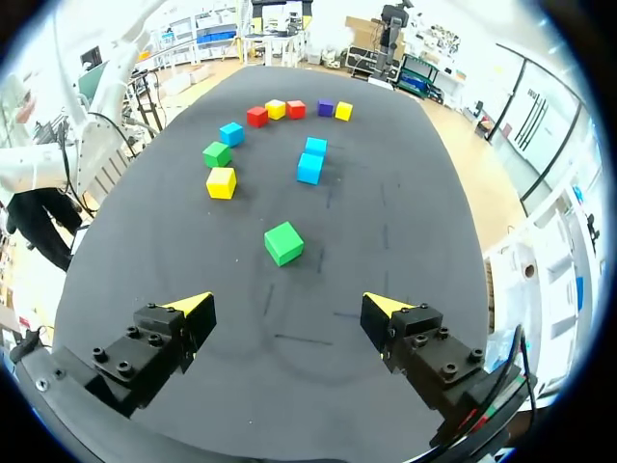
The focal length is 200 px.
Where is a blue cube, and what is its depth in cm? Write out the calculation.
Location: (311, 163)
Endpoints: (306, 182), (313, 154)
Apparent span = √((313 − 306)² + (182 − 154)²) = 29 px
Physical span ≈ 4.1 cm
Depth = focal length × physical span / apparent span = 200 × 4.1 / 29 = 28.3 cm
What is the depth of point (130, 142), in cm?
150.0
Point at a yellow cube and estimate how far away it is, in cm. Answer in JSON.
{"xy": [222, 182], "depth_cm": 23.9}
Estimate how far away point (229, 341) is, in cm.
17.3
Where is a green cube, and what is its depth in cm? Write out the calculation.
Location: (283, 241)
Endpoints: (270, 252), (297, 234)
Apparent span = √((297 − 270)² + (252 − 234)²) = 32 px
Physical span ≈ 3.3 cm
Depth = focal length × physical span / apparent span = 200 × 3.3 / 32 = 20.6 cm
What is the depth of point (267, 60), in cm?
222.7
